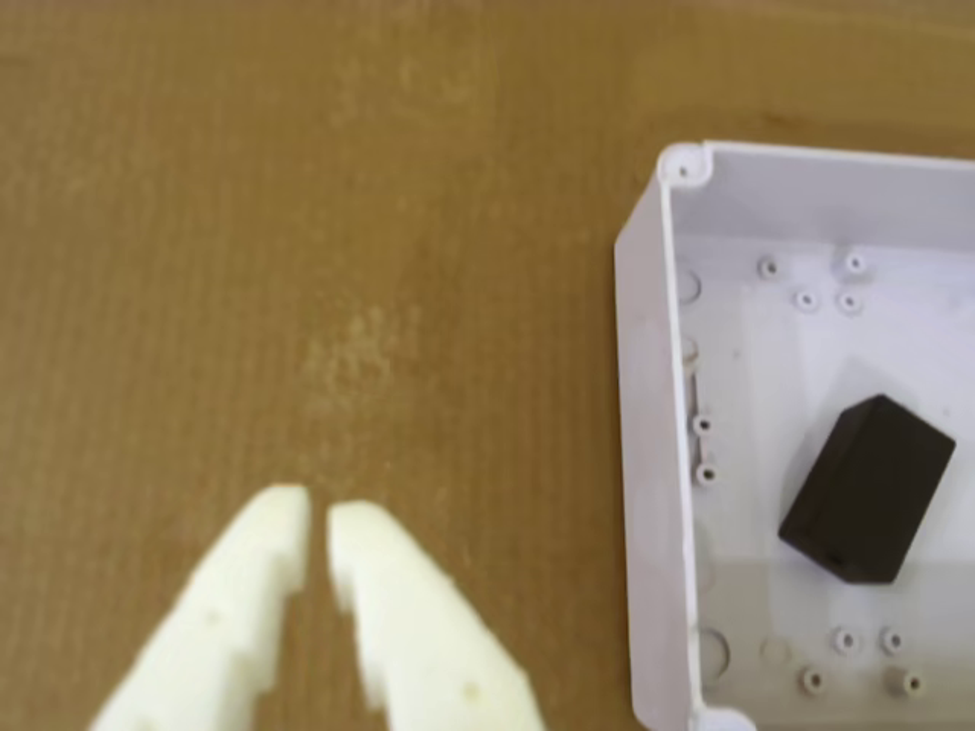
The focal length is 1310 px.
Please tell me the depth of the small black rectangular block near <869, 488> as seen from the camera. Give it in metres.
About 0.245 m
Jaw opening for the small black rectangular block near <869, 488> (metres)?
About 0.021 m
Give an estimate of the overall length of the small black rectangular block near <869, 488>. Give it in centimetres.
About 3.4 cm
